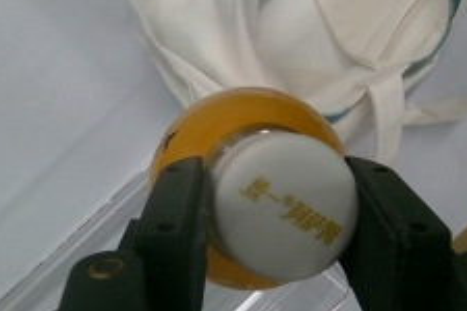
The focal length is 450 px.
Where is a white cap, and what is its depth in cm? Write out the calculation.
Location: (287, 202)
Opposite edges: (285, 133), (285, 280)
Size in pixels = 280 - 133 = 147 px
True size: about 3.1 cm
Depth = focal length * true size / size in pixels = 450 * 3.1 / 147 = 9.5 cm
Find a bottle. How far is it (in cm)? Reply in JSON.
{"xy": [264, 142], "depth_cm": 9.2}
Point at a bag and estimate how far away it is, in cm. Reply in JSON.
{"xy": [301, 5], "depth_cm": 36.6}
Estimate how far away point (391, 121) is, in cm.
27.6
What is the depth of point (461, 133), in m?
0.378
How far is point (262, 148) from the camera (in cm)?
9.1
